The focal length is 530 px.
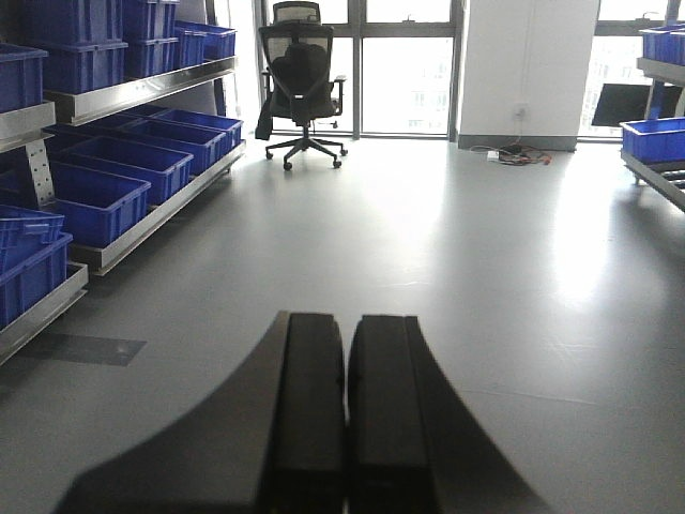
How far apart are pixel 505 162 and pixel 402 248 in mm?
1802

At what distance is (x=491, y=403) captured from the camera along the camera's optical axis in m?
1.475

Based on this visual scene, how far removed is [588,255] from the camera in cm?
238.0

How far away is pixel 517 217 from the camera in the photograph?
281.3 cm

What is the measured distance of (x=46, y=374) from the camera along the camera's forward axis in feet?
5.314

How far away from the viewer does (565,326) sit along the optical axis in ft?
6.045

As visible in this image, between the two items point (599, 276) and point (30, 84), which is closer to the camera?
point (30, 84)

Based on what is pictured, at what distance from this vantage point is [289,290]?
82.19 inches

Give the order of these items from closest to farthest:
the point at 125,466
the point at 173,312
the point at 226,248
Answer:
1. the point at 125,466
2. the point at 173,312
3. the point at 226,248

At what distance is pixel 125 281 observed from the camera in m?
2.189

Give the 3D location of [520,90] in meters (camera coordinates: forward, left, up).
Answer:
(4.112, -1.462, 1.092)

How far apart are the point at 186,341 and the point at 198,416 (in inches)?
70.22

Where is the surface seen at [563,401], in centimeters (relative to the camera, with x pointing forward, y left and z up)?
(148.3, -64.6, -47.3)

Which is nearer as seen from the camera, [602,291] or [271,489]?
[271,489]

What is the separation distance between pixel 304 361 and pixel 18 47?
5.705 feet

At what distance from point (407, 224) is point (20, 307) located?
1797 millimetres

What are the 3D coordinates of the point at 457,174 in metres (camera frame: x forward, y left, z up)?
(3.600, -0.858, 0.392)

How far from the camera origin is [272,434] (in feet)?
0.260

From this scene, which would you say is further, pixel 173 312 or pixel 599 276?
pixel 599 276

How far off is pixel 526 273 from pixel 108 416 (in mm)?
1644

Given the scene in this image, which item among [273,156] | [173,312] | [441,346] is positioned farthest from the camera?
[273,156]

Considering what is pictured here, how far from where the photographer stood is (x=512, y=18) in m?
3.951

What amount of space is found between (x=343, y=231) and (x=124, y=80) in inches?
47.13
